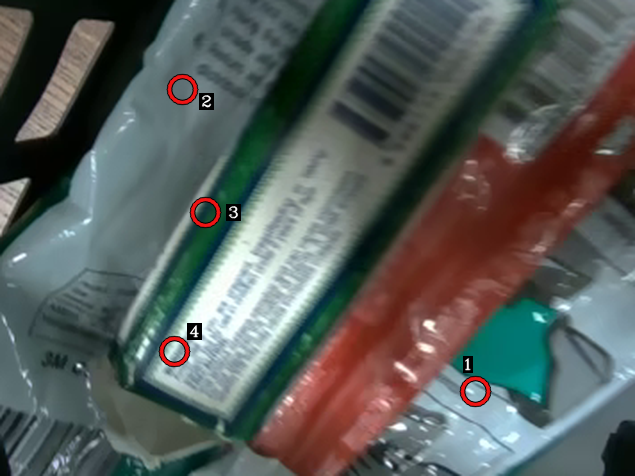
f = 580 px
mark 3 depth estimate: 0.094 m.
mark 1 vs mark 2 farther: Mark 1.
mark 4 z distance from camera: 0.101 m.
